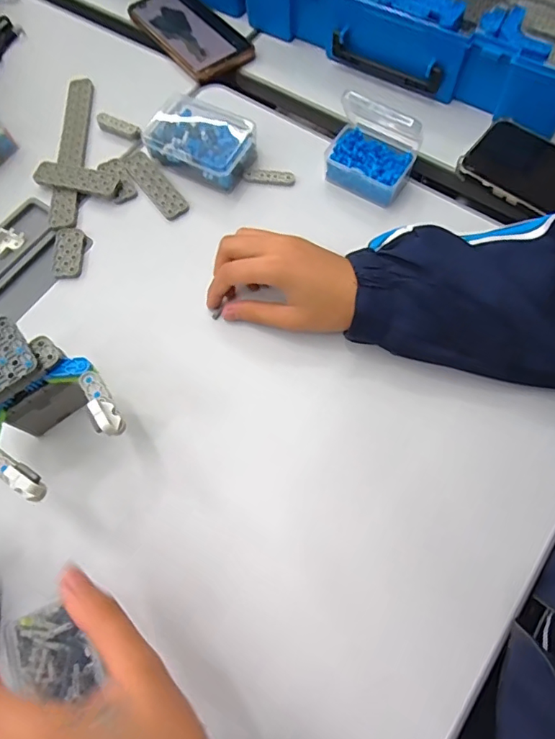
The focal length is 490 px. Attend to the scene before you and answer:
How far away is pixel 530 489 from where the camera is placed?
0.348 meters

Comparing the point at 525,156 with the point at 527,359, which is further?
the point at 525,156

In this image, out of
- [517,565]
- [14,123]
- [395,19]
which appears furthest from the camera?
[14,123]

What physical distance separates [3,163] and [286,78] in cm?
30.6

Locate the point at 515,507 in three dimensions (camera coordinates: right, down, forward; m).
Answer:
(0.170, 0.099, 0.346)

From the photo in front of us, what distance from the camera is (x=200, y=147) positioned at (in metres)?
0.463

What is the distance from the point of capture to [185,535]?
0.348 meters

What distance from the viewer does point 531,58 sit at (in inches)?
17.02

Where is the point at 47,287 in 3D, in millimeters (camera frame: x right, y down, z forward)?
(-203, -73, 432)

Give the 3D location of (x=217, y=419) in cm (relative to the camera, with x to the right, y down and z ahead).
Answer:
(-4.7, 4.0, 38.6)

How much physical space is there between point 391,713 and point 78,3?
78.5 cm

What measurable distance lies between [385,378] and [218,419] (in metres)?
0.138

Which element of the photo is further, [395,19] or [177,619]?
[395,19]

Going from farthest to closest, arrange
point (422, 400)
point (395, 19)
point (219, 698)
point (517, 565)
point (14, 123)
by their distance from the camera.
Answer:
1. point (14, 123)
2. point (395, 19)
3. point (422, 400)
4. point (517, 565)
5. point (219, 698)

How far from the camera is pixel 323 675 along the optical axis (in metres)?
0.312

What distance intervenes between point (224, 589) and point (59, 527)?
130mm

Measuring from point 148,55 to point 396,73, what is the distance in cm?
27.5

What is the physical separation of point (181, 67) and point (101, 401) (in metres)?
0.408

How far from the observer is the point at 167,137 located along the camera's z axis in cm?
46.4

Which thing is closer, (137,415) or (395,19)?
(137,415)

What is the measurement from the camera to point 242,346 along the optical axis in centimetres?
40.5

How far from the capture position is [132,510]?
0.356 m

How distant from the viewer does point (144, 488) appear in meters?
0.362
